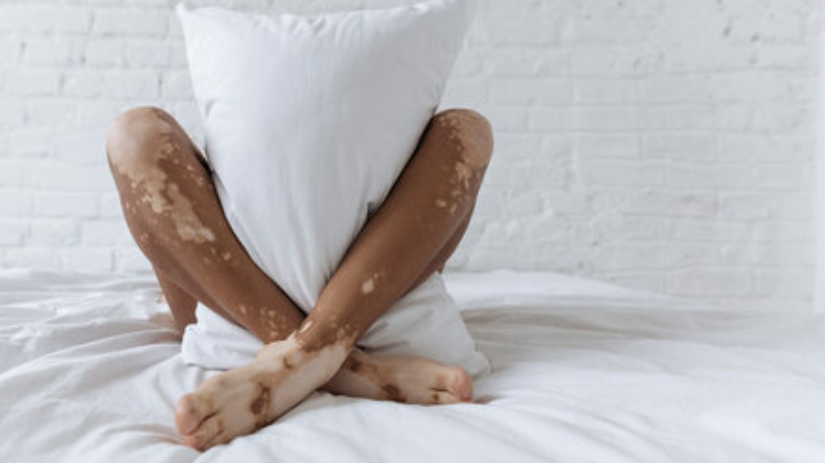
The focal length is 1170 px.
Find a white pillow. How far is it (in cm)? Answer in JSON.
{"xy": [321, 151], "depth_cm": 189.1}
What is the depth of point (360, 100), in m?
1.923
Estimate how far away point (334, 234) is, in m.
1.881
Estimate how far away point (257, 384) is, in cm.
167.5
